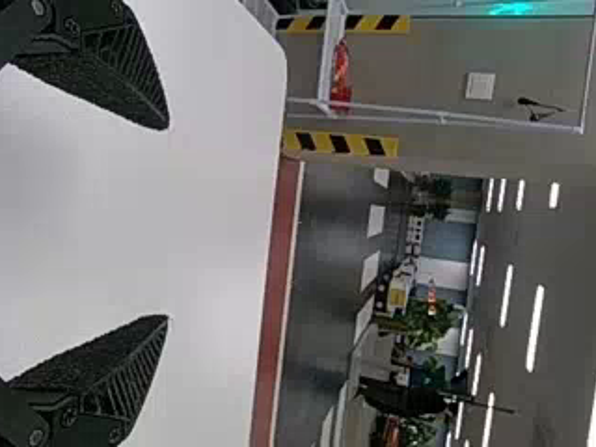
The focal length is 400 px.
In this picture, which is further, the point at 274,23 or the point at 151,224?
the point at 274,23

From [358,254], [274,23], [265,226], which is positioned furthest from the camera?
[358,254]

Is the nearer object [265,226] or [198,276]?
[198,276]

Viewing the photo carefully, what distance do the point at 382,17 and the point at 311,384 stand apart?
3.533 metres

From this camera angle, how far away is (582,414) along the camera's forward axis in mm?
3856

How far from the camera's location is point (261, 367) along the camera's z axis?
2.836 metres

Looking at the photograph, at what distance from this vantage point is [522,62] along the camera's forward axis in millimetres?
1831

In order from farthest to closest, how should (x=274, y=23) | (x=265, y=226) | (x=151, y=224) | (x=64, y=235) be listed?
(x=274, y=23), (x=265, y=226), (x=151, y=224), (x=64, y=235)

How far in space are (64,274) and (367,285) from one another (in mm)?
7205

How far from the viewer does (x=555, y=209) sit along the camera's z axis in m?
5.514

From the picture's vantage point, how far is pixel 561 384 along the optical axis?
4.501 metres

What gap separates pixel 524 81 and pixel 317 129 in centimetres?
103.2

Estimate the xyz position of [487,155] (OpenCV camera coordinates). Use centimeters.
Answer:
(91.7, -33.0, 189.1)

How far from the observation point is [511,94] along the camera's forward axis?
1.847 metres

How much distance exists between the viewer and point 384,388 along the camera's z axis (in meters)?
6.728

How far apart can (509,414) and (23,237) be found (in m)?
7.872

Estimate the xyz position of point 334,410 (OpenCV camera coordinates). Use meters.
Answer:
(0.515, 2.618, 5.607)

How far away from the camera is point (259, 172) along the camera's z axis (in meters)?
0.520

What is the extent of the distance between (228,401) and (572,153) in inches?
75.24

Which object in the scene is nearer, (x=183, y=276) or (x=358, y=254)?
(x=183, y=276)

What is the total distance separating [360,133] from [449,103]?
466 millimetres

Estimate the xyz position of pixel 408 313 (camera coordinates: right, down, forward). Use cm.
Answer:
(264.2, 214.8, 943.8)

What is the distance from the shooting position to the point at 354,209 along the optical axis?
5.342 metres
